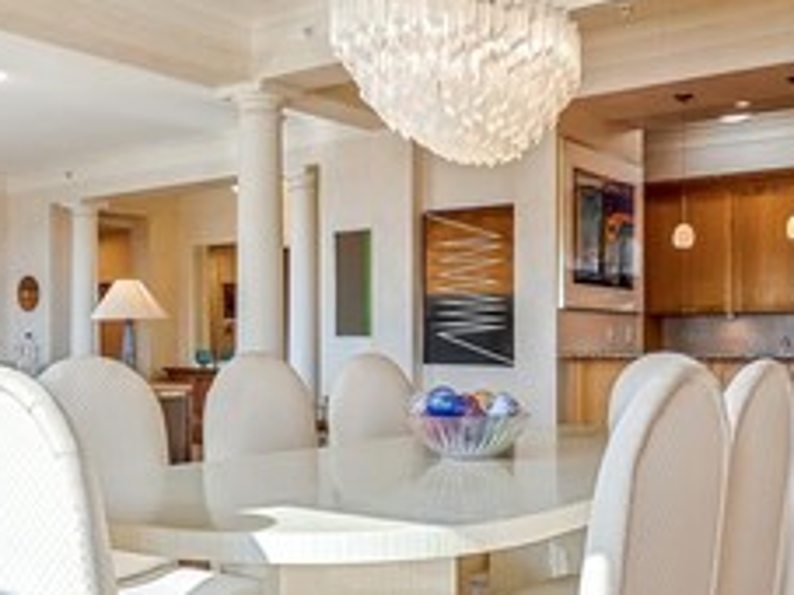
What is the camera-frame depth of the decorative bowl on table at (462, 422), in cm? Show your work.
Edges: (411, 411), (525, 424)
True span across the line of sight: about 29.1 cm
Span in the image = sqrt((525 - 411)^2 + (424 - 411)^2) = 115 px
Focal length: about 1010 px
Depth = focal length * true span / span in the image = 1010 * 29.1 / 115 = 255.6 cm
